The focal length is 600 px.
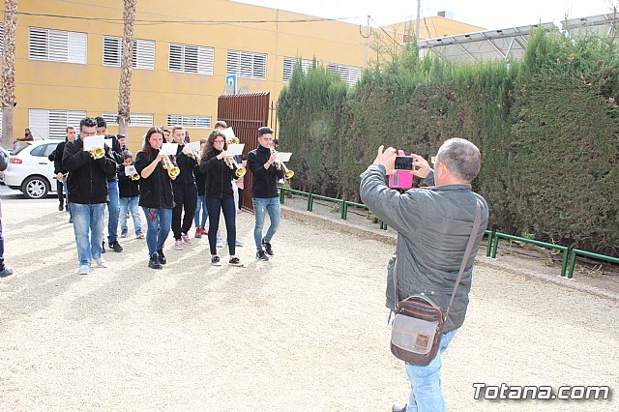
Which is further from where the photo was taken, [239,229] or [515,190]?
[239,229]

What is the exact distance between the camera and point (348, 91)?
1334cm

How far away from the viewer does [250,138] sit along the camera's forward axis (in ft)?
43.8

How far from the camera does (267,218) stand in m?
12.8

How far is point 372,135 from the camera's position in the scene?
12.2 m

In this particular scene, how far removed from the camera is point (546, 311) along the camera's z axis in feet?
21.9

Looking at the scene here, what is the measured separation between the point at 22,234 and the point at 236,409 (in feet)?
24.0

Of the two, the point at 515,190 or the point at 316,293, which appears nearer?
the point at 316,293

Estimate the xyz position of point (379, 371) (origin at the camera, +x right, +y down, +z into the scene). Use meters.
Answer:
(0.55, 1.31, 4.77)

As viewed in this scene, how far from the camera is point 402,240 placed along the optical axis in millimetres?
3385

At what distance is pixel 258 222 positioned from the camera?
334 inches

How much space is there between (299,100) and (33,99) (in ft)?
48.5

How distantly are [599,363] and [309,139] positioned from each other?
33.0 feet

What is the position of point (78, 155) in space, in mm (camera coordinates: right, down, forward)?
(-2673, -588, 7008)

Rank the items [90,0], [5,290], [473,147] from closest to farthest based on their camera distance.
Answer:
[473,147] → [5,290] → [90,0]

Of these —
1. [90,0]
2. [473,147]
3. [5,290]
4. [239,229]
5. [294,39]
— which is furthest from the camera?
[294,39]

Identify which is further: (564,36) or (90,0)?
(90,0)

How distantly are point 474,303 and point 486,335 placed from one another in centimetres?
114

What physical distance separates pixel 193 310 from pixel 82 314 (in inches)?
42.0

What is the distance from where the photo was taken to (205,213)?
10.2m

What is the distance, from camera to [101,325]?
5.59 metres

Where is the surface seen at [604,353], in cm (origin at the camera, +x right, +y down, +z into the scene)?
(267, 133, 547)

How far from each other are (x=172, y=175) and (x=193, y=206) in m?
1.57
